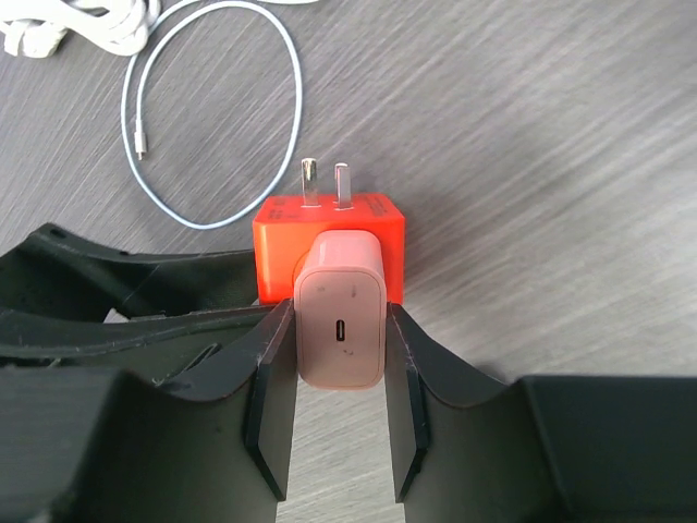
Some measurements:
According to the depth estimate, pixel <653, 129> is 170 millimeters from the camera.
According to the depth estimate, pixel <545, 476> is 34 millimeters from the camera.
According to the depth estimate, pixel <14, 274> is 181 millimeters from the camera.
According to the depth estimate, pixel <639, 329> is 181 millimeters from the camera.
